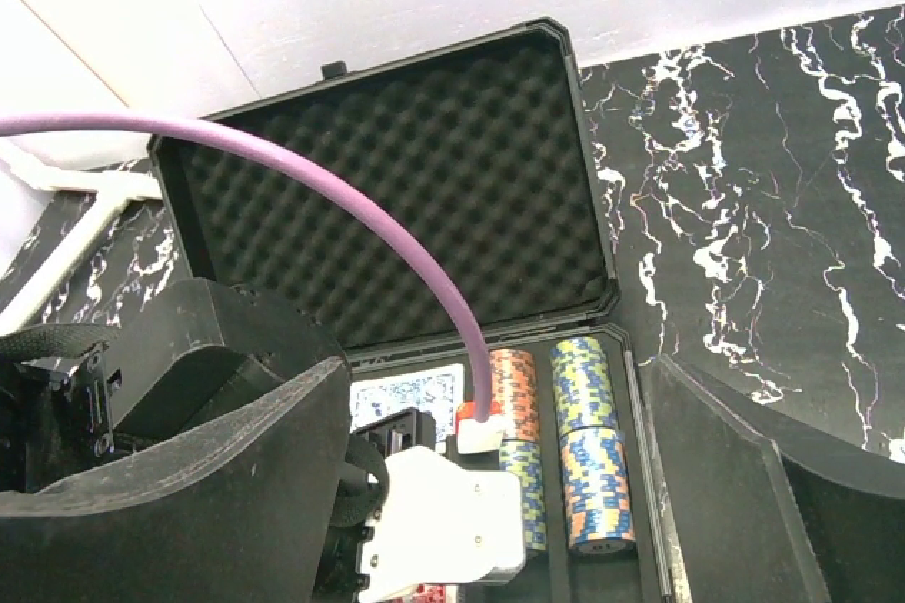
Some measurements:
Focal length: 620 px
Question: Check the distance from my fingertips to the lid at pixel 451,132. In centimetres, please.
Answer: About 34.0 centimetres.

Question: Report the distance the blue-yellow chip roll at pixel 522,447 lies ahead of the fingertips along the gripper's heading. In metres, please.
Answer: About 0.095 metres.

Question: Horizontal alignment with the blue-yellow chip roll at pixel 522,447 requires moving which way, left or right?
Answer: Right.

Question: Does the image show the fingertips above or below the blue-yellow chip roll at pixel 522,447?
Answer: Above.

